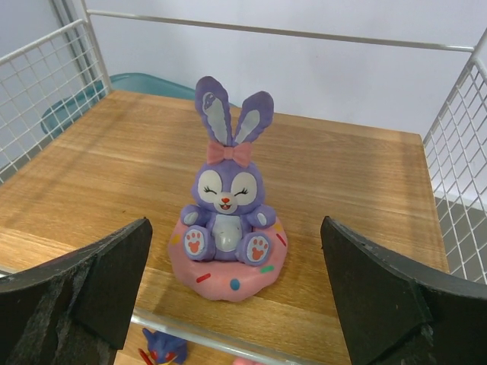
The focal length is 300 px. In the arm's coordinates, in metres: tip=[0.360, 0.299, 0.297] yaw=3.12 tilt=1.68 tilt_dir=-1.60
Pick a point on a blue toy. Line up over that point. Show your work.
Blue toy: pixel (168, 349)
Where the gripper would land: (235, 225)
Error right in the picture ≈ -0.072 m
Error up in the picture ≈ 0.008 m, after correcting for the viewing angle (in raw pixels, the point is below the landing spot)
Picture right, in the arm's axes = (cos(yaw), sin(yaw)) = (cos(3.12), sin(3.12)) = (-1.000, 0.022)
Picture up, in the arm's axes = (-sin(yaw), cos(yaw)) = (-0.022, -1.000)
Move = error right × picture right + error up × picture up = -0.072 × (-1.000, 0.022) + 0.008 × (-0.022, -1.000) = (0.072, -0.010) m
New position = tip + move = (0.360, 0.299) + (0.072, -0.010) = (0.432, 0.289) m
Distance to move = √(0.072² + (-0.010)²) = 0.073 m
Lined up to begin with (within 0.02 m)? 0.073 ≥ 0.02, so no
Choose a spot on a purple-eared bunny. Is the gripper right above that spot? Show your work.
Purple-eared bunny: pixel (227, 190)
Where the gripper would land: (235, 225)
Error right in the picture ≈ -0.004 m
Error up in the picture ≈ 0.009 m
Picture right, in the arm's axes = (cos(yaw), sin(yaw)) = (cos(3.12), sin(3.12)) = (-1.000, 0.022)
Picture up, in the arm's axes = (-sin(yaw), cos(yaw)) = (-0.022, -1.000)
Move = error right × picture right + error up × picture up = -0.004 × (-1.000, 0.022) + 0.009 × (-0.022, -1.000) = (0.004, -0.009) m
New position = tip + move = (0.360, 0.299) + (0.004, -0.009) = (0.364, 0.290) m
Distance to move = √(0.004² + (-0.009)²) = 0.010 m
Lined up (within 0.02 m)? 0.010 < 0.02, so yes
